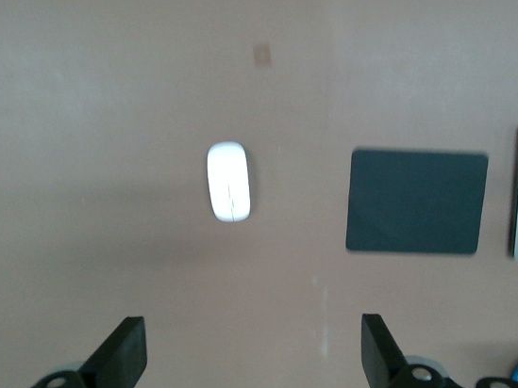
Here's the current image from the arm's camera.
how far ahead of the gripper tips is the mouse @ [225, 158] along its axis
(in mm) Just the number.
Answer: 381
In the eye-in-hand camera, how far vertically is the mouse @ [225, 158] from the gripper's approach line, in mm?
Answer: up 66
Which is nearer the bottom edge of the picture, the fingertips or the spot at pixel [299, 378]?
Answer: the spot at pixel [299, 378]
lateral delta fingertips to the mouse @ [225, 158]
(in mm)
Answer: left 67
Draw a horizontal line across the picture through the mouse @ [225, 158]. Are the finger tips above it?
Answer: no
